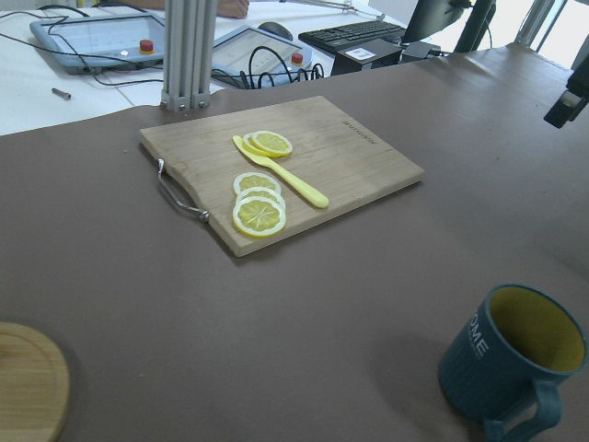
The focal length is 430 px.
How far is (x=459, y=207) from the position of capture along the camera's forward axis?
60.6 cm

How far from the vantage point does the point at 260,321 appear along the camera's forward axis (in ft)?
1.297

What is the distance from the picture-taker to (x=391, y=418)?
1.156ft

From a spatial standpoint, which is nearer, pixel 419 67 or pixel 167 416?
pixel 167 416

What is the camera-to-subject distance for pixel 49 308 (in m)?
0.361

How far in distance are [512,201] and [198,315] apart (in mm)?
504

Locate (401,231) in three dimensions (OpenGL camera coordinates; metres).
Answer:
(0.134, -0.010, -0.538)

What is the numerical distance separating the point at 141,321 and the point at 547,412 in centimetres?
31.9

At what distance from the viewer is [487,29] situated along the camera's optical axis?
4.095 ft

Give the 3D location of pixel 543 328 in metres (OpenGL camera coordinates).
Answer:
(0.212, -0.089, -0.365)

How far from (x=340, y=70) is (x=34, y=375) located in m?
0.950

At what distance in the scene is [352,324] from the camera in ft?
1.362

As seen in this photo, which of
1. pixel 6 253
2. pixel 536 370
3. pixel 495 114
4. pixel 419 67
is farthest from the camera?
pixel 419 67

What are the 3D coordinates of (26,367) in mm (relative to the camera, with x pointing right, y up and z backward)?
(-197, -106, -313)

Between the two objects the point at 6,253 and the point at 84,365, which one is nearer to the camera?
the point at 84,365

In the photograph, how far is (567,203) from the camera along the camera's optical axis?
67.8 cm

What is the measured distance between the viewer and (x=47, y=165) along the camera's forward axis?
1.620ft

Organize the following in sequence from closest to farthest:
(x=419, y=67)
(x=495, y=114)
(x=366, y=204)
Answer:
(x=366, y=204) → (x=495, y=114) → (x=419, y=67)

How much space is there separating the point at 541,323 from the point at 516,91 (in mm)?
836

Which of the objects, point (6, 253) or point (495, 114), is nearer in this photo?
point (6, 253)

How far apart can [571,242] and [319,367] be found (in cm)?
43.9

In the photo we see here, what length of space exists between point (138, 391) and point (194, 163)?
0.283 m

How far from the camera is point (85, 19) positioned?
0.991 m
